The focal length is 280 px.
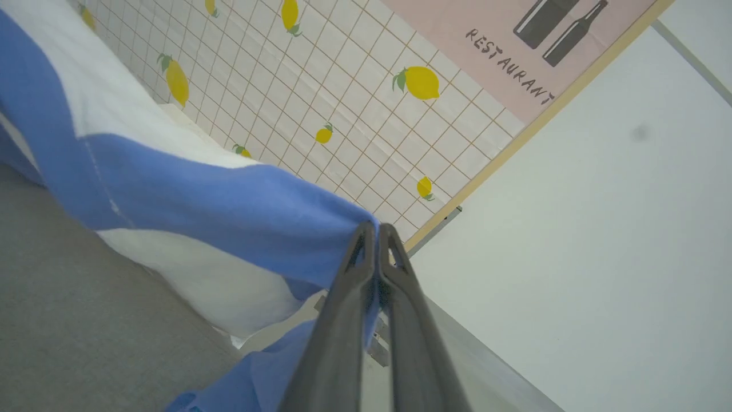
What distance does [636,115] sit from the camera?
1.809 feet

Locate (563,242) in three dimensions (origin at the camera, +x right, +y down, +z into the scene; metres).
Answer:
(0.497, 0.095, 0.692)

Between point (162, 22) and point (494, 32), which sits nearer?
point (494, 32)

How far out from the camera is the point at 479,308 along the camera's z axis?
842 mm

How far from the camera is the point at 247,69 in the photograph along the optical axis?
2.011 ft

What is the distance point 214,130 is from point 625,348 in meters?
1.249

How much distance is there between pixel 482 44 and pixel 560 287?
2.130 feet

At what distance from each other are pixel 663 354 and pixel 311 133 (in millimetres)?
1084

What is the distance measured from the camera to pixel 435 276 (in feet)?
2.789

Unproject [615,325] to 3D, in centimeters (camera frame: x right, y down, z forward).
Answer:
(67.2, 32.4, 72.5)

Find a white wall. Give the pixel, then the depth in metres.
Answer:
[600,258], 0.675 metres

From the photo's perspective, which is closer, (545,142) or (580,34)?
(580,34)

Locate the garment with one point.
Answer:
[217, 212]

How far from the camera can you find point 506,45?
1.449 feet

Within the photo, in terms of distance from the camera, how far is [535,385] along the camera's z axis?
2.897 feet

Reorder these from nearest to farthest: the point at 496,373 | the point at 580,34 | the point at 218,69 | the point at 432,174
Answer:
the point at 580,34, the point at 432,174, the point at 218,69, the point at 496,373

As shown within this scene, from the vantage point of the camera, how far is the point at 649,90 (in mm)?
530

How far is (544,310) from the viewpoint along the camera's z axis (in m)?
0.776

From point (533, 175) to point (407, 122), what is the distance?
1.145 feet
